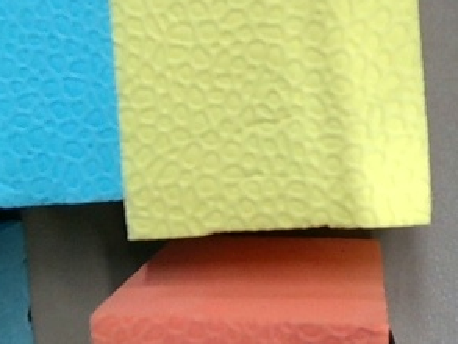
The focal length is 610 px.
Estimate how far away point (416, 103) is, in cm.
11.3
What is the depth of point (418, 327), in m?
0.179
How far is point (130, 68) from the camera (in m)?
0.118
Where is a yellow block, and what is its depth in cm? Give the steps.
Location: (269, 74)
Endpoints: (118, 89), (421, 68)
Span in pixels = sqrt((421 - 118)**2 + (89 - 68)**2) = 304 px
Physical span ~ 5.8 cm
Depth = focal length * physical span / span in pixels = 610 * 5.8 / 304 = 11.6 cm
